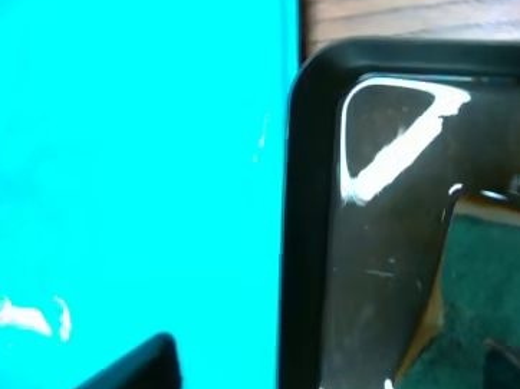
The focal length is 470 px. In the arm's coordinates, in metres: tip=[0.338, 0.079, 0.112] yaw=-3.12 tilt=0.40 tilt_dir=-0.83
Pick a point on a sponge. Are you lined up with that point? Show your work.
Sponge: at (513, 283)
Going straight down, the gripper lands at: (401, 235)
Gap right in the picture ≈ 0.045 m
Gap up in the picture ≈ -0.009 m
Picture right, in the arm's axes = (cos(yaw), sin(yaw)) = (cos(-3.12), sin(-3.12)) = (-1.000, -0.022)
Picture up, in the arm's axes = (-sin(yaw), cos(yaw)) = (0.022, -1.000)
Move = gap right × picture right + gap up × picture up = 0.045 × (-1.000, -0.022) + (-0.009) × (0.022, -1.000) = (-0.045, 0.008) m
Goal = tip + move = (0.338, 0.079) + (-0.045, 0.008) = (0.293, 0.087) m
Distance to move = √((-0.045)² + 0.008²) = 0.046 m
Lined up (within 0.02 m)? 0.046 ≥ 0.02, so no
